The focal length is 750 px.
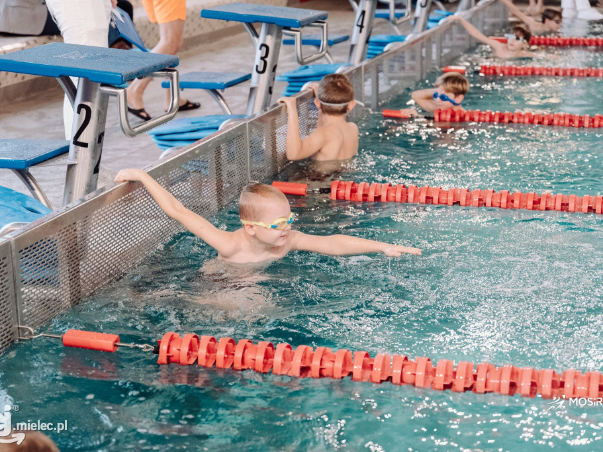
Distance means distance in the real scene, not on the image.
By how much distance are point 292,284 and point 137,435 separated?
3.84 feet

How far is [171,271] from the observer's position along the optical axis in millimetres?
3279

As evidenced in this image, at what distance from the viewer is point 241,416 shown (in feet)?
7.40

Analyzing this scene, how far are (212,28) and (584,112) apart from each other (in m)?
6.07

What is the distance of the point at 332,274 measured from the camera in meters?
3.29

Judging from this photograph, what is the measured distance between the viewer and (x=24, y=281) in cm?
259

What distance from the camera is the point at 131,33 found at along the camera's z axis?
194 inches

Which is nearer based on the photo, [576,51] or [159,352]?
[159,352]

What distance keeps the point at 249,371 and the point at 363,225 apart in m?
1.57

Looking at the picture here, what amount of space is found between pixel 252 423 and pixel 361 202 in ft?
7.31

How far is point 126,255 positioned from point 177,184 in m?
0.48

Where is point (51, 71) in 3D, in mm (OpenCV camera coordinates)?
(-899, -556, 2676)

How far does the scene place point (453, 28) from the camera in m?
8.55

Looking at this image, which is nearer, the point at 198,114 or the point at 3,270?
the point at 3,270

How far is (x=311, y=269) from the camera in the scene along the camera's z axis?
334 cm

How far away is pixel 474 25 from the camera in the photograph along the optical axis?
9.73 metres

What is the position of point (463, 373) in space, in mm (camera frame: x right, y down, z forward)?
(522, 477, 2424)

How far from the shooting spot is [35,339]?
264cm

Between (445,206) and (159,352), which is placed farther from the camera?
(445,206)

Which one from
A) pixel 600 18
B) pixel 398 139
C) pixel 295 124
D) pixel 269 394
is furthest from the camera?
pixel 600 18

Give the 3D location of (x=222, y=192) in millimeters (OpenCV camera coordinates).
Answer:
(-425, -177, 3999)

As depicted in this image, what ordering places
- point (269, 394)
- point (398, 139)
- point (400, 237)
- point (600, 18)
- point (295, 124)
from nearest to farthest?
point (269, 394) → point (400, 237) → point (295, 124) → point (398, 139) → point (600, 18)

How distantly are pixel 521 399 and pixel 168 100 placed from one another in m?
4.48
